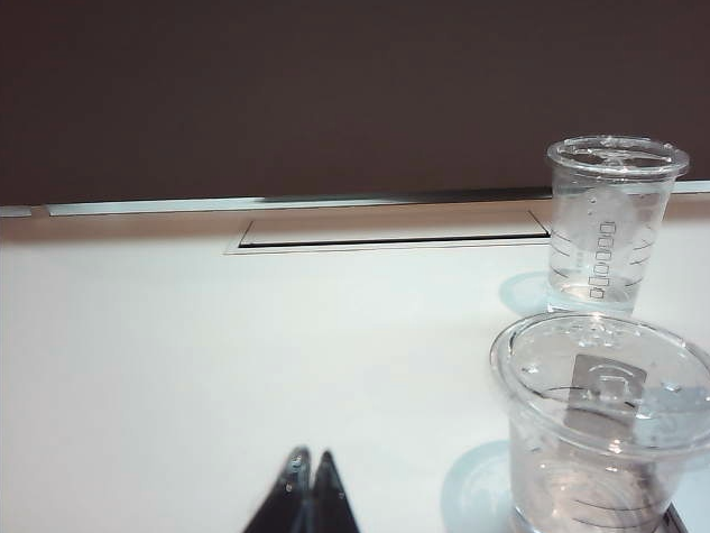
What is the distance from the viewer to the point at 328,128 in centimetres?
66.6

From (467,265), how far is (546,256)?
9.2cm

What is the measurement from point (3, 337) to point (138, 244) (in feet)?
0.687

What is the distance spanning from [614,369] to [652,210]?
19.4 centimetres

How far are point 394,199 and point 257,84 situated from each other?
0.767 feet

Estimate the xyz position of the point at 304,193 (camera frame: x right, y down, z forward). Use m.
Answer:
(-0.071, -0.102, 0.715)

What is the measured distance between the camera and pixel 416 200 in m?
0.719

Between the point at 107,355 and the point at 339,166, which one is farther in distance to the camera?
the point at 339,166

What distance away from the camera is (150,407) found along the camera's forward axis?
372 mm

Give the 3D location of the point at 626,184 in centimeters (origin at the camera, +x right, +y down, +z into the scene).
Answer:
(18.3, -5.5, 34.3)

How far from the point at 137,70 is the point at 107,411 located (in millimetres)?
444

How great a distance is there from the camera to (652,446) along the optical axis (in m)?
0.176

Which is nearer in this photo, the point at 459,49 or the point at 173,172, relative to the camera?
the point at 459,49

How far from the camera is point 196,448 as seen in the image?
13.14 inches

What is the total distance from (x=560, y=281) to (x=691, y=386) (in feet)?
0.736

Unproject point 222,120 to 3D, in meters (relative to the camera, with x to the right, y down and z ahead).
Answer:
(-0.171, -0.189, 0.664)

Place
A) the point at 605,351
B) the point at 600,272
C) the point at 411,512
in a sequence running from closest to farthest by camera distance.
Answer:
the point at 605,351, the point at 411,512, the point at 600,272

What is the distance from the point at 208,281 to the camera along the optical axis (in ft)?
1.796

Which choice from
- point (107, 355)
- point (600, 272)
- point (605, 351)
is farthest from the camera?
point (107, 355)

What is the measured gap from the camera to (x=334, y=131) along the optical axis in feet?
2.191

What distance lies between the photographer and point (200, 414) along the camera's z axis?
0.362m

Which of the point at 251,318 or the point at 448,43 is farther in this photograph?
the point at 448,43

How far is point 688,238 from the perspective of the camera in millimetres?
584
